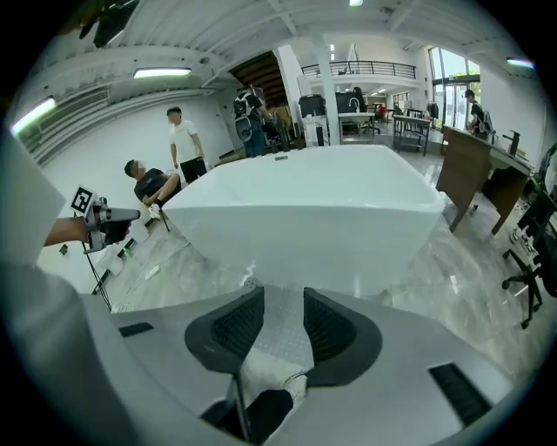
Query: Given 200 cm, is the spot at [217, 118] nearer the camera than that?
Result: no
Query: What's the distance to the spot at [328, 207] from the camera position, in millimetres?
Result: 312
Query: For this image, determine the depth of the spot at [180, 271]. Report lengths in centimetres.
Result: 101.8
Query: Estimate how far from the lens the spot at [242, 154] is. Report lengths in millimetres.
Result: 3593
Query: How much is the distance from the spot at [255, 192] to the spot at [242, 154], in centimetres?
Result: 314.3
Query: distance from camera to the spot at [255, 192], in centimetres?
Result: 117.5
